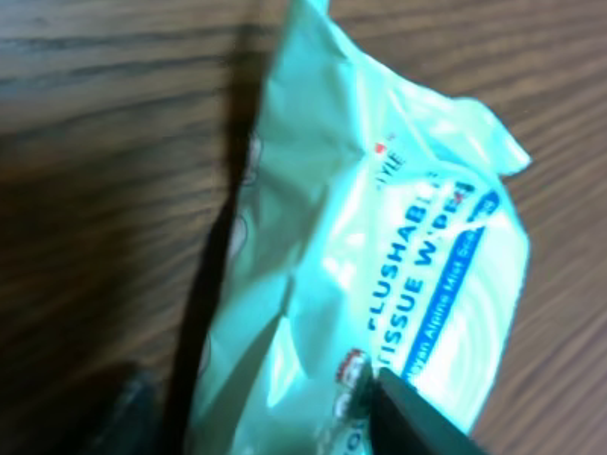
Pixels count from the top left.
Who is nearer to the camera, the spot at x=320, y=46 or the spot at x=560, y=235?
the spot at x=320, y=46
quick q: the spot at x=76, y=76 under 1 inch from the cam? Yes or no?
no
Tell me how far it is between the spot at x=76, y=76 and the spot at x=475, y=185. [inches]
2.9 inches
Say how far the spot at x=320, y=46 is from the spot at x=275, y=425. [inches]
2.4 inches
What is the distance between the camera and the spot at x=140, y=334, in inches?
3.7 inches
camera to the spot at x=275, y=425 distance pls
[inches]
3.0 inches
